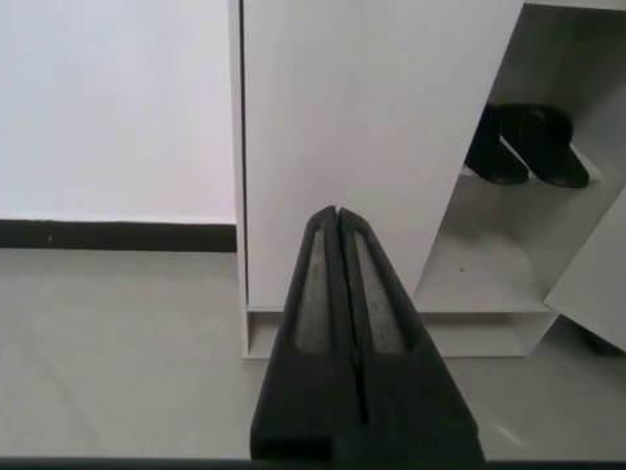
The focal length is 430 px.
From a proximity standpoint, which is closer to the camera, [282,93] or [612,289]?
[282,93]

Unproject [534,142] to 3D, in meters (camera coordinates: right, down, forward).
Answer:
(0.238, -0.099, 0.463)

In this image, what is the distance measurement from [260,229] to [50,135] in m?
0.346

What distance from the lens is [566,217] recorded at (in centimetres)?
50.5

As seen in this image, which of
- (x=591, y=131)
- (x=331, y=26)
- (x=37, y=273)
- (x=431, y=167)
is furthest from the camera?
(x=37, y=273)

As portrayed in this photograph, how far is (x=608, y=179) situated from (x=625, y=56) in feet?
0.397

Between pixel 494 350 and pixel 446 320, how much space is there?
77 millimetres

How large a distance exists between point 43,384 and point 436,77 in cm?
54.6

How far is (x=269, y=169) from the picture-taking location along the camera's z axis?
0.362m

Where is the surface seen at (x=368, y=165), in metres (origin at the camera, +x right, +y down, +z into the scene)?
(0.047, -0.061, 0.370)

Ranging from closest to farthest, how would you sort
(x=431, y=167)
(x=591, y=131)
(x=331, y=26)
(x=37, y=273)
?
(x=331, y=26), (x=431, y=167), (x=591, y=131), (x=37, y=273)

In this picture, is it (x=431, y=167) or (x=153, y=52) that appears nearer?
(x=431, y=167)

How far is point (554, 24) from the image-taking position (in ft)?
1.618

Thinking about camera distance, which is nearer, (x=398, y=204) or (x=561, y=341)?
(x=398, y=204)

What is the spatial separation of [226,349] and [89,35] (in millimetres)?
414

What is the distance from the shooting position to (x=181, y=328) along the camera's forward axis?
1.898 feet

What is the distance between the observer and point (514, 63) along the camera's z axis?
526mm

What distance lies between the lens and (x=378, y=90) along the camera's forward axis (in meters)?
0.327

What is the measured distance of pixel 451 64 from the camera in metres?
0.321

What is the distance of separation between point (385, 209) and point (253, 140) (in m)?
0.142

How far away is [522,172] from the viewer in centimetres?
43.2

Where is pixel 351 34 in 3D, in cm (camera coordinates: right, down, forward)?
(2.7, -14.1, 29.9)

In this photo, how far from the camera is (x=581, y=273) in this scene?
48.2cm
